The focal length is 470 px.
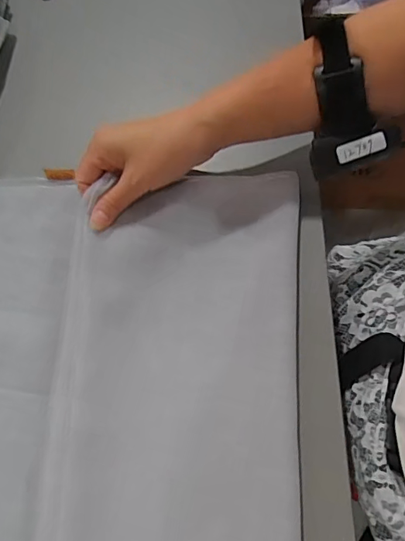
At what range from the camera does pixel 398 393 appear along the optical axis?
0.315 meters

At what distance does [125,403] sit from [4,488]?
12.3cm

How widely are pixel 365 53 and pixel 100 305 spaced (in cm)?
28.3

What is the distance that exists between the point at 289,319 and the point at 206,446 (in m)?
0.121

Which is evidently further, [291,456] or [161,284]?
[161,284]

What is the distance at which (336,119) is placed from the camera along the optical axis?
39.0 centimetres

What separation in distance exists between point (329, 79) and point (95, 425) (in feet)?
1.052

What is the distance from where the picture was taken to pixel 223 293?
1.323 feet

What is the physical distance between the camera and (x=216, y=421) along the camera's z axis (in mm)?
369

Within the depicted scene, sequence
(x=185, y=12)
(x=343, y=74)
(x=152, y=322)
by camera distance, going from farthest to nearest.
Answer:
(x=185, y=12) > (x=152, y=322) > (x=343, y=74)

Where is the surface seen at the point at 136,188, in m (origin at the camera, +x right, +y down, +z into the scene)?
(-0.054, -0.068, 0.389)

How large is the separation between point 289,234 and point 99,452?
0.238 metres

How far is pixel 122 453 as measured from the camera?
1.189 ft

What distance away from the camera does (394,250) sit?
1.472 feet

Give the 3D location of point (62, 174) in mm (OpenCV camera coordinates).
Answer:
(-135, -94, 463)

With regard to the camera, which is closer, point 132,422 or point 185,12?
point 132,422

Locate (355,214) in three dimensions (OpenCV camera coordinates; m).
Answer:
(0.373, -0.137, 1.111)

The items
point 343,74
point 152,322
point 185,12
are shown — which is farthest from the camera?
point 185,12

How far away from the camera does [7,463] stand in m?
0.397

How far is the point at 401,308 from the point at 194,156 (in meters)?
0.218

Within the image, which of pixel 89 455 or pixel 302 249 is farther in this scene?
pixel 302 249

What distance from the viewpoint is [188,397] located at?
14.80 inches

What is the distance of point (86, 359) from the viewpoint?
1.264 ft
